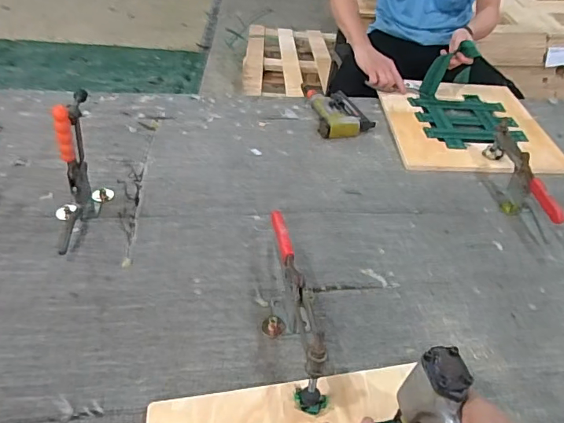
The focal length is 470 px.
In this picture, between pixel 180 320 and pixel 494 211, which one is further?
pixel 494 211

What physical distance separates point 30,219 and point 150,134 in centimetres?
32.4

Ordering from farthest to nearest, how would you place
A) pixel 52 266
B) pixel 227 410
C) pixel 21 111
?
pixel 21 111, pixel 52 266, pixel 227 410

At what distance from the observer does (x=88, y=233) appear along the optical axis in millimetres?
787

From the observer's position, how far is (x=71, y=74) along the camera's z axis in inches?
94.73

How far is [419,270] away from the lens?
0.78m

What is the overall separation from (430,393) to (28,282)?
0.58m

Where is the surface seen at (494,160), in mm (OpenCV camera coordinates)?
(483, -116, 1025)

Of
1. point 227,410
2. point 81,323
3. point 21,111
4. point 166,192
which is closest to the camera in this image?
point 227,410

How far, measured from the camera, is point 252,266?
0.77m

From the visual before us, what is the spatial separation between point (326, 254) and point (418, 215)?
0.21 meters

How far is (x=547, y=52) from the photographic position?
6.599ft

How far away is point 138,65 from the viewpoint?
2.50 metres

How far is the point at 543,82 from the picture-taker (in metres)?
2.14

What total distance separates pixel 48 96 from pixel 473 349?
1.08m

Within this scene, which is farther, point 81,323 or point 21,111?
point 21,111

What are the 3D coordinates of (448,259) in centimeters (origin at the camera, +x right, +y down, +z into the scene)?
(29.3, 8.3, 80.4)

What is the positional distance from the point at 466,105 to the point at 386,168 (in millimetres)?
395

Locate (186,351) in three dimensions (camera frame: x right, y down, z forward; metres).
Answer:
(-0.126, 0.186, 0.639)

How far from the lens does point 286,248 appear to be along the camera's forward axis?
0.69 meters

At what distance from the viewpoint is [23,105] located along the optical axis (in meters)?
1.10

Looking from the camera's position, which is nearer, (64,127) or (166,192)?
(64,127)

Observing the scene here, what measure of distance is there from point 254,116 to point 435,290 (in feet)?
2.05
